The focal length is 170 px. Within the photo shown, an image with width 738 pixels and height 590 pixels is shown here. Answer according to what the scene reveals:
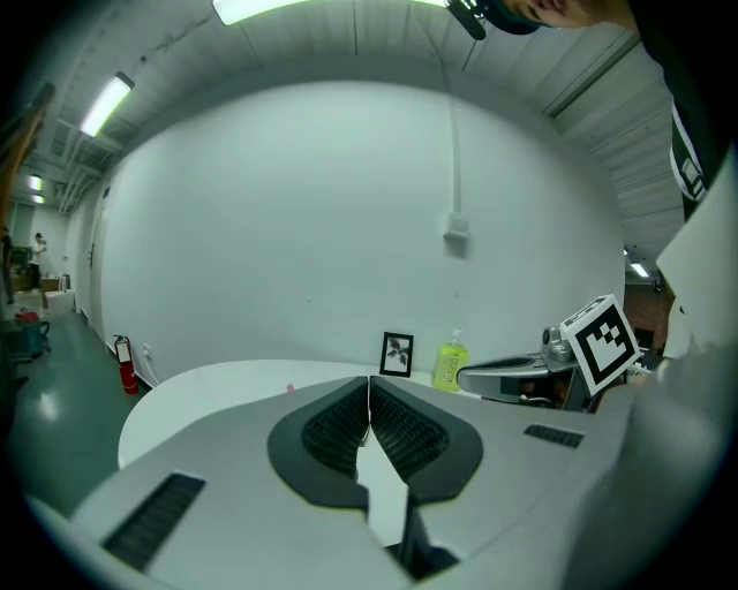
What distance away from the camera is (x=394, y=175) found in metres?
0.640

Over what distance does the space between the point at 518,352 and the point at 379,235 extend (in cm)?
86.1

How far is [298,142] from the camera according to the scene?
24.90 inches

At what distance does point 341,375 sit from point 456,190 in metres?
0.861

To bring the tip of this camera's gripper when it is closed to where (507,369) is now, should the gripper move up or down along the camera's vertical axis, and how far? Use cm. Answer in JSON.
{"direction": "down", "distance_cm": 2.6}

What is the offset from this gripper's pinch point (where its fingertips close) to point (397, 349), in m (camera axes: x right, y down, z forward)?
(0.101, 0.166, 0.522)

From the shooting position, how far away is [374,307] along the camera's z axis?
659 millimetres

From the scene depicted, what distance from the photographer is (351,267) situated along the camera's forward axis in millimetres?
653

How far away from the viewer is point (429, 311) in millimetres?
661

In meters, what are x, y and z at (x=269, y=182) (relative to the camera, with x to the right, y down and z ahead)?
(-0.438, -0.482, 0.639)

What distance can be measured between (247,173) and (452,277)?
1041mm

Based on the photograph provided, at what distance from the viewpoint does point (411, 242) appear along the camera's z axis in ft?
2.137

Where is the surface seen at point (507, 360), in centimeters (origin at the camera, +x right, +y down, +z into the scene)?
(19.8, 9.8, 20.0)

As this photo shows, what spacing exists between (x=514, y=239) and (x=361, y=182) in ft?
2.410

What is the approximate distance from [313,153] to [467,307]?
939mm

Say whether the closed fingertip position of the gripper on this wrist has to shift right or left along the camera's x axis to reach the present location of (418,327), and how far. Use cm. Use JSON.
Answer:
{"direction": "right", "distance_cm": 18.7}

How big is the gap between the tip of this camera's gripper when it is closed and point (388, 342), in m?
0.552

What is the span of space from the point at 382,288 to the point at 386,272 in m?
0.064

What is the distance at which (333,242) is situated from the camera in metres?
0.650

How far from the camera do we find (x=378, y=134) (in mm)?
632

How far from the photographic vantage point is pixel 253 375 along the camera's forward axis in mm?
447

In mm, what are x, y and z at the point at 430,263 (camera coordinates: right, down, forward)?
(243, -110, 655)
